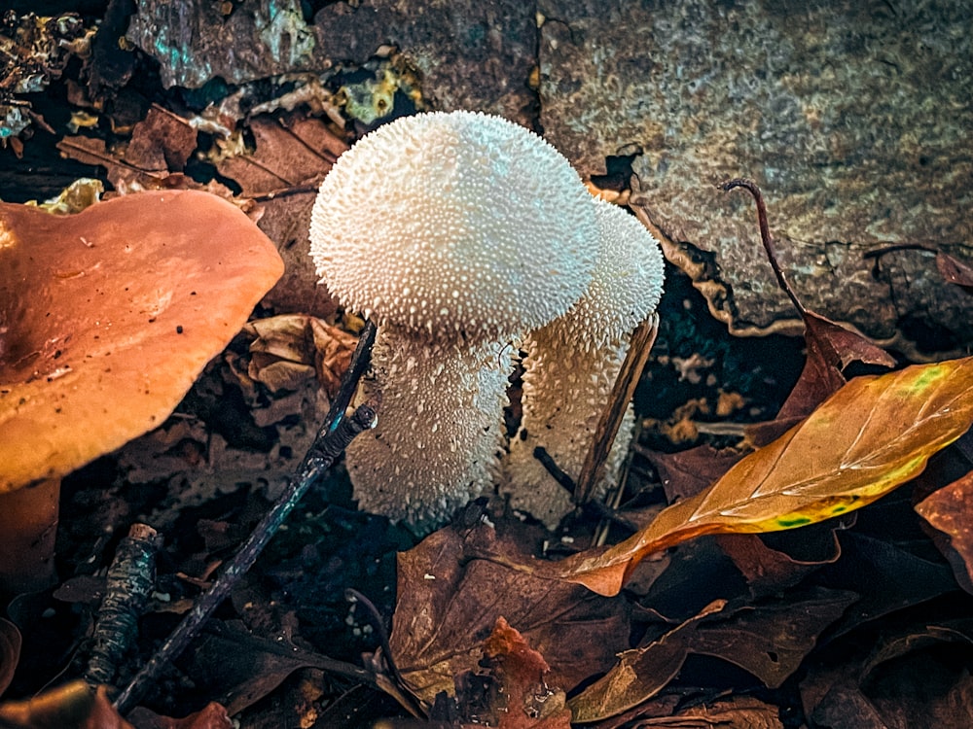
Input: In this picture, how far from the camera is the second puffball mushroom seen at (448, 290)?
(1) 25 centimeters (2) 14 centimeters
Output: 2
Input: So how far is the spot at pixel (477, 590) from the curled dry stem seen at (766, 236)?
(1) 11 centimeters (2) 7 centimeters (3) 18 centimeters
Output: 2
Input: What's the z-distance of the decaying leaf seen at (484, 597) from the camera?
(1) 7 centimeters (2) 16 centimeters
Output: 2
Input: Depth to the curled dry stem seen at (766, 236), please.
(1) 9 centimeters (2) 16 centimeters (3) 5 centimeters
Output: 2
